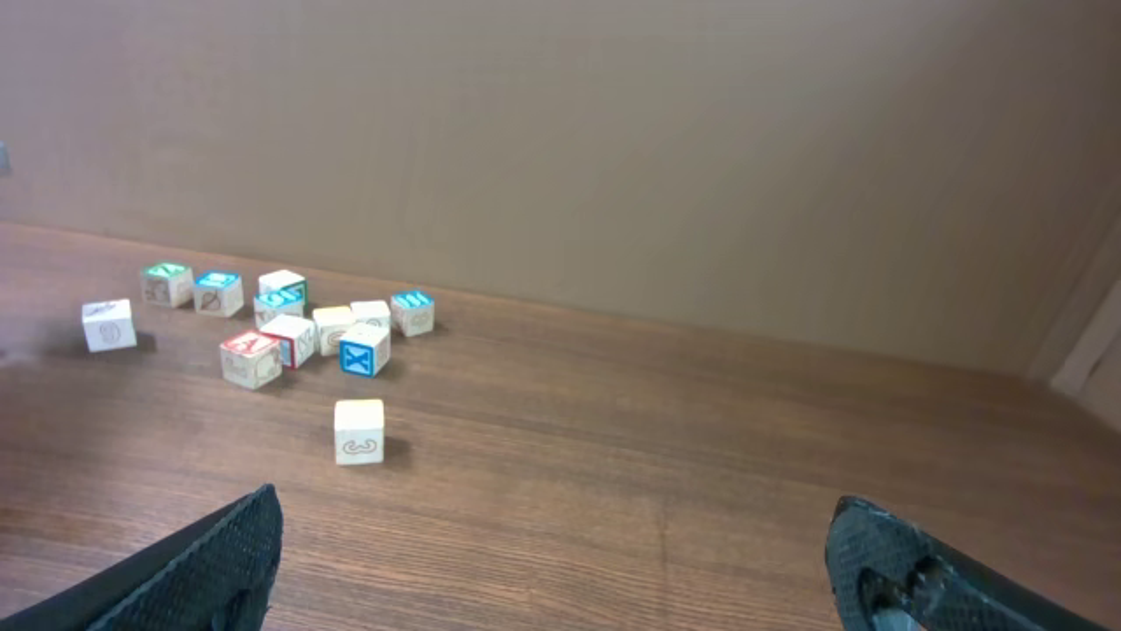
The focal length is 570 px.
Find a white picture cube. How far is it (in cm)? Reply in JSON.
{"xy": [107, 316], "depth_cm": 43.5}
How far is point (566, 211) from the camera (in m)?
0.601
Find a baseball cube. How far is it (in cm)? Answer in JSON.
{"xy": [289, 330], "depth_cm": 45.1}
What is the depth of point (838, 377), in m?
0.579
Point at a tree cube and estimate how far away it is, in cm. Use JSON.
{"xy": [251, 351], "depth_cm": 42.0}
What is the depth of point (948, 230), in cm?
58.2
